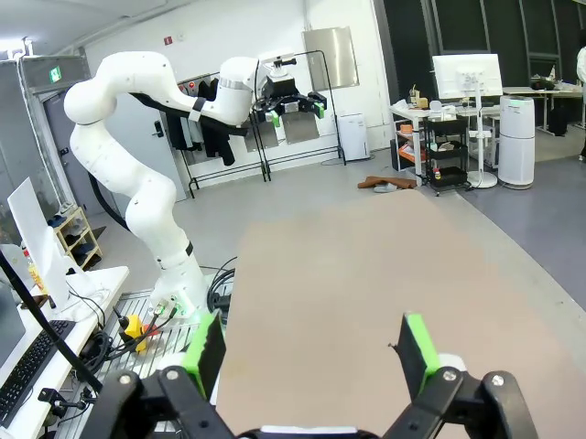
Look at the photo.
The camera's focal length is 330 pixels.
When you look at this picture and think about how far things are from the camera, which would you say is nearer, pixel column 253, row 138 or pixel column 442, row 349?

pixel column 442, row 349

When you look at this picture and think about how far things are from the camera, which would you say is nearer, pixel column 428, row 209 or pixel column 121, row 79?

pixel column 121, row 79

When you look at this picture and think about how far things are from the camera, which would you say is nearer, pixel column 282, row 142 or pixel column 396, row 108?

pixel column 396, row 108

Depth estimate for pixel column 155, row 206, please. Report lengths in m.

0.740 metres

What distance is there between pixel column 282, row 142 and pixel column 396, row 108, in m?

1.597 metres

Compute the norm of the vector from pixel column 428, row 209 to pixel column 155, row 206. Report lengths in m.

0.749 metres

